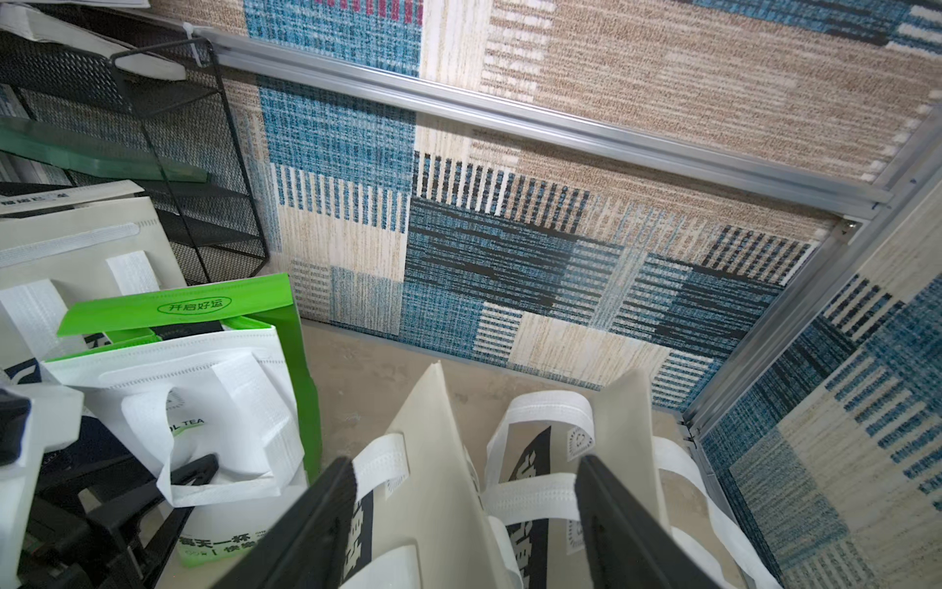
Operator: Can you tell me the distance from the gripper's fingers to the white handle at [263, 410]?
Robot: approx 213 millimeters
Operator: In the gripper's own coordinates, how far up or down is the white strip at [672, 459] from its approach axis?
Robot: 109 millimeters down
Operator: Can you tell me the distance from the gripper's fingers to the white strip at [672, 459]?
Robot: approx 200 millimeters
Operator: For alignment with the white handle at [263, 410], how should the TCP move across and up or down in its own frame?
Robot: 151 millimeters to the left, 94 millimeters down
